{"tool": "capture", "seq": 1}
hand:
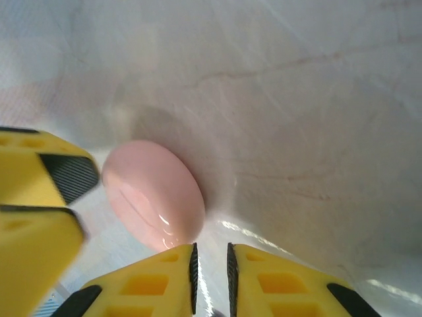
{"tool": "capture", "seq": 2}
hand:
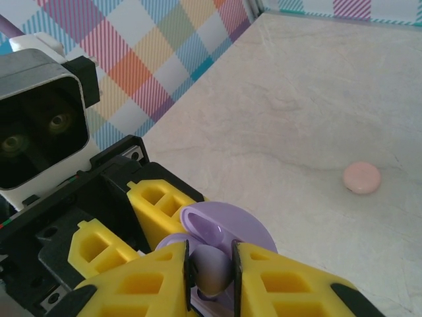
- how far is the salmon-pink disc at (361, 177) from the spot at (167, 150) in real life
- 413 mm.
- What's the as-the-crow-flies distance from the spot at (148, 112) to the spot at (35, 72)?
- 682 mm.
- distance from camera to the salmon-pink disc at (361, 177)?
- 379 mm.
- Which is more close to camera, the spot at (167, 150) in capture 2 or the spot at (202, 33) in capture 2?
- The spot at (167, 150) in capture 2.
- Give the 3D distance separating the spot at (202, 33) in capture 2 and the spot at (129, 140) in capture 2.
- 673 mm.
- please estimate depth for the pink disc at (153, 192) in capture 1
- 90 mm.
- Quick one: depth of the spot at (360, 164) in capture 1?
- 61 mm.
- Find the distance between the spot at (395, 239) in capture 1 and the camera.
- 64 mm.
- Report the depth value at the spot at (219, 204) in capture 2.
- 111 mm.
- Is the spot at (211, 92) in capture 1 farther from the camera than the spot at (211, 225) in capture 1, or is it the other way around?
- The spot at (211, 225) in capture 1.
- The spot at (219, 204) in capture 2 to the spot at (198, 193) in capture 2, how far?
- 25 mm.
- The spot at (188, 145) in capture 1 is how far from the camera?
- 96 mm.
